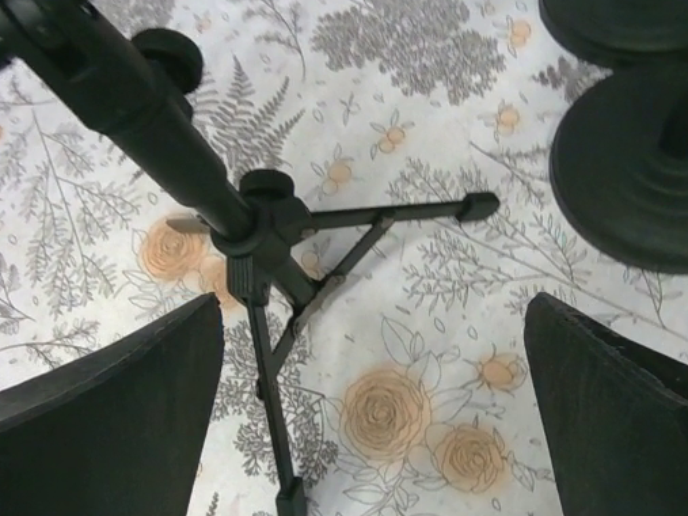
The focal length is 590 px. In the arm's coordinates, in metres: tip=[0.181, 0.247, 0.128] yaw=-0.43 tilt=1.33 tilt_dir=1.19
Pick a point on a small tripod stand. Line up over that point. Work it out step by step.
Small tripod stand: at (120, 80)
Going straight down, the gripper lands at: (436, 396)
Offset right in the image: about -0.046 m
Offset up in the image: about 0.040 m
Image right, in the arm's axes = (cos(yaw), sin(yaw)) = (cos(-0.43), sin(-0.43)) = (0.909, -0.417)
Image up, in the arm's axes = (-sin(yaw), cos(yaw)) = (0.417, 0.909)
Move = offset right * image right + offset up * image up = -0.046 * (0.909, -0.417) + 0.040 * (0.417, 0.909) = (-0.025, 0.056) m
New position = tip + move = (0.181, 0.247) + (-0.025, 0.056) = (0.156, 0.303) m
Distance to move = sqrt((-0.025)^2 + 0.056^2) = 0.061 m
Lined up to begin with (within 0.02 m)? 0.061 >= 0.02, so no
